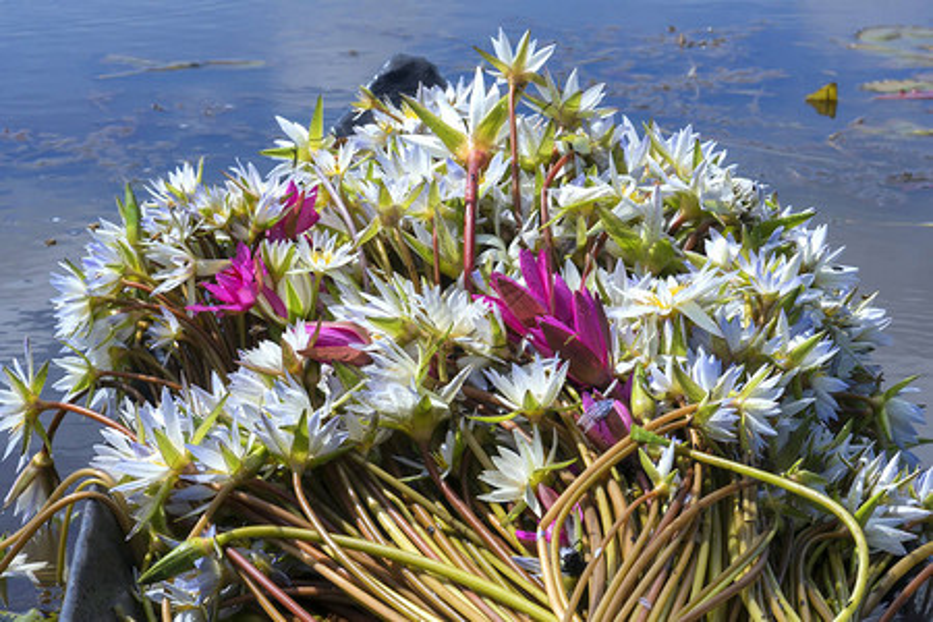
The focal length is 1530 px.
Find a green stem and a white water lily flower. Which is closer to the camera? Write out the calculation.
Green stem: at (515, 154), depth ≈ 131.2 cm
White water lily flower: at (405, 390), depth ≈ 109.8 cm
Depths: 109.8 < 131.2
Answer: white water lily flower
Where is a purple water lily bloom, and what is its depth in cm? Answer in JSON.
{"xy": [556, 320], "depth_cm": 113.7}
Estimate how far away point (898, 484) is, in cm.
112.0
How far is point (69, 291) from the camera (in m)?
1.31
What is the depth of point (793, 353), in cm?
112.8
